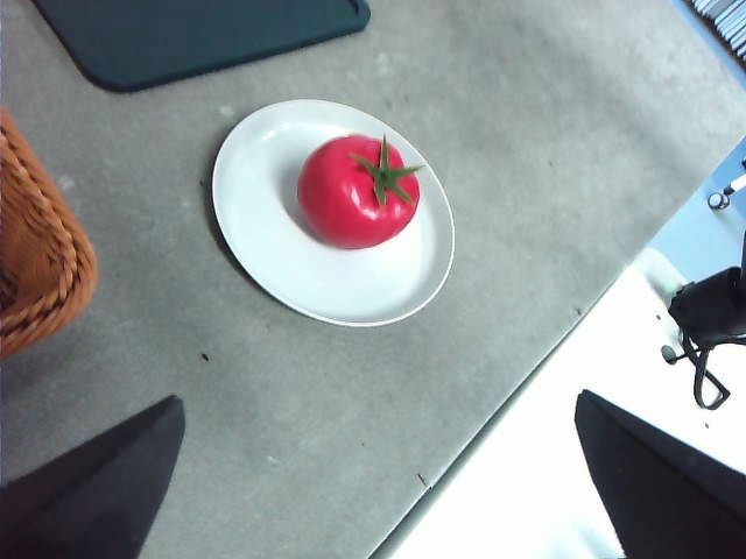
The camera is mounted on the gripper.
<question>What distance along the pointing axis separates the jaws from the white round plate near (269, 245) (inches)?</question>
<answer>Close to 9.7 in.</answer>
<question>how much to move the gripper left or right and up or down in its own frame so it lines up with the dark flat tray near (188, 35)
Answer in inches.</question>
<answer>Shift 5.8 in left and 4.1 in up.</answer>
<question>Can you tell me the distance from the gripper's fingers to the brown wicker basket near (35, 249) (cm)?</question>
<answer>22.2 cm away.</answer>
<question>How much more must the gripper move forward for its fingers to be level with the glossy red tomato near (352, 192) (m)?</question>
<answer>The glossy red tomato near (352, 192): 0.233 m.</answer>
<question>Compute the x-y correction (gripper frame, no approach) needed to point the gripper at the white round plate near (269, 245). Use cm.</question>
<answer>You'd move 7.9 cm left and 3.4 cm down.</answer>
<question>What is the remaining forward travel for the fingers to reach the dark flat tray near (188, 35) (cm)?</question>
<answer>Something like 33.7 cm.</answer>
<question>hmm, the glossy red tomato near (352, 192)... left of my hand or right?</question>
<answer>The glossy red tomato near (352, 192)? left.</answer>
